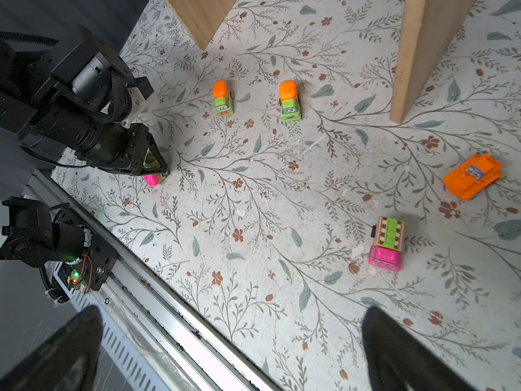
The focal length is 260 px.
- If the gripper were to line up with the orange vehicle at (473,176), would it shift left or right?
- Right
